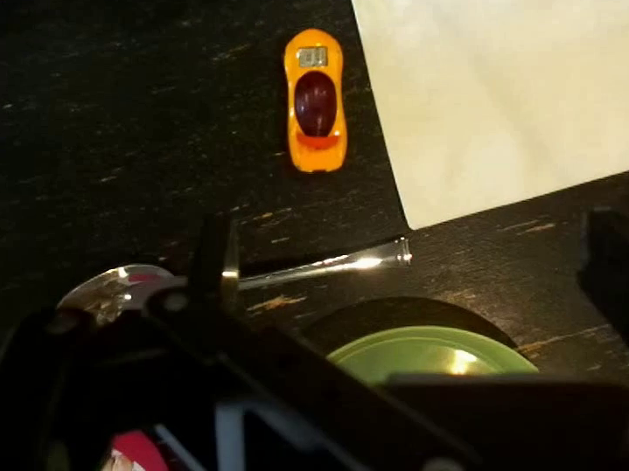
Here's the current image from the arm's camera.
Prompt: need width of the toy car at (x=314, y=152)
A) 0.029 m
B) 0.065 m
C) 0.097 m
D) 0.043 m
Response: A

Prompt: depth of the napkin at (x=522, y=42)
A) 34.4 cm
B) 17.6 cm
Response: A

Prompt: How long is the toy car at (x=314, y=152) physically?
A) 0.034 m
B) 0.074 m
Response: B

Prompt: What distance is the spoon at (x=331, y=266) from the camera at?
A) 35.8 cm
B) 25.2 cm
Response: A

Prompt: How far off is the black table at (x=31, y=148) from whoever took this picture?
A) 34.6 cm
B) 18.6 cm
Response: A

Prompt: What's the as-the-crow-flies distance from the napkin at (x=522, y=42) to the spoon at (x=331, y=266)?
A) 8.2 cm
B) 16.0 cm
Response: B

